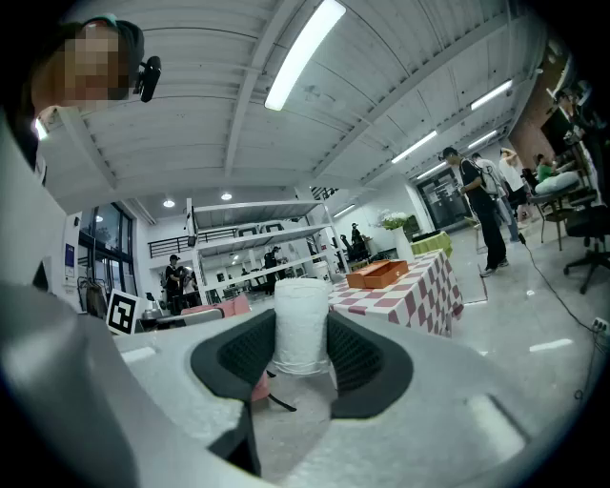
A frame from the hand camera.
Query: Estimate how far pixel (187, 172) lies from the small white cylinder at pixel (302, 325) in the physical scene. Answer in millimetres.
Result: Just about 2895 millimetres.
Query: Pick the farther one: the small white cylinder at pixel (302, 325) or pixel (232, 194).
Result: pixel (232, 194)
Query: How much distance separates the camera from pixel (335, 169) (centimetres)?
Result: It's roughly 340.0 centimetres from the lens.
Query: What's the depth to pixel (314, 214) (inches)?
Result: It's 110.1 inches away.
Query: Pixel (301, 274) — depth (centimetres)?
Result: It's 493.7 centimetres away.
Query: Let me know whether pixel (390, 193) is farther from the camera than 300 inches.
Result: no
